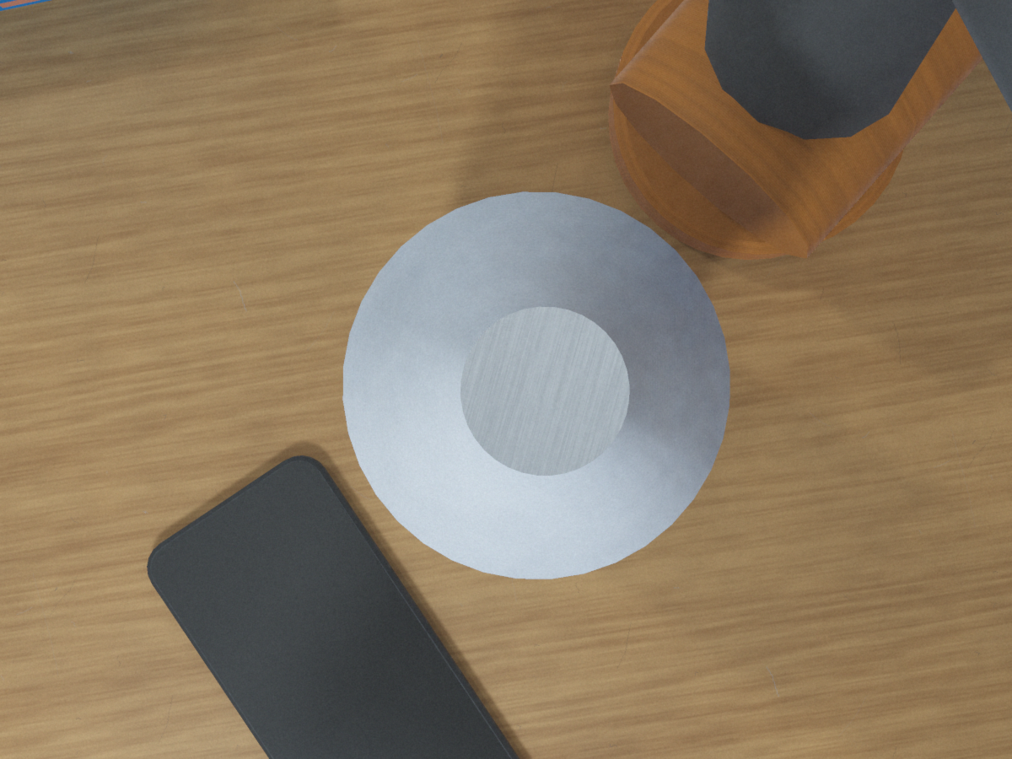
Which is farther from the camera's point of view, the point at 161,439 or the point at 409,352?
the point at 161,439

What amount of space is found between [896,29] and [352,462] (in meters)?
0.30

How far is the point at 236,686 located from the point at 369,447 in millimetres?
263

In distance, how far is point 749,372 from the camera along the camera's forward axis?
0.59 meters

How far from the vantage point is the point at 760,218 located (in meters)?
0.48

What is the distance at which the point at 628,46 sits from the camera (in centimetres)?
55.8

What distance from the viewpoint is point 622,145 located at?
55.8cm

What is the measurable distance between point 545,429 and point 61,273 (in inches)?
14.13

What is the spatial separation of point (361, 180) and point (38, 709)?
23.2cm

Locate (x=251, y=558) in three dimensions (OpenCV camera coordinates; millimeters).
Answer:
(-94, 66, 584)

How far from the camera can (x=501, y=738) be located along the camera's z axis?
0.58 metres

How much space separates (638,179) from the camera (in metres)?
0.56

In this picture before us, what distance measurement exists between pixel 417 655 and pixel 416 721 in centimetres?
2.4

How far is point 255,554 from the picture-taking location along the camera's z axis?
58.4 cm

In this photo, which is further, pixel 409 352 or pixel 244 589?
pixel 244 589

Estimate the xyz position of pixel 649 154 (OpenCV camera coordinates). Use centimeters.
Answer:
(5.0, -7.9, 55.6)

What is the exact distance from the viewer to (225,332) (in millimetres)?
591

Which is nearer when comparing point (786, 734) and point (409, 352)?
point (409, 352)

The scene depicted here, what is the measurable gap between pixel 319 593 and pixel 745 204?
219 millimetres

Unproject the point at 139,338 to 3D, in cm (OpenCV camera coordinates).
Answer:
(-13.7, -1.5, 59.1)

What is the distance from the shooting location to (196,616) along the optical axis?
1.915 ft
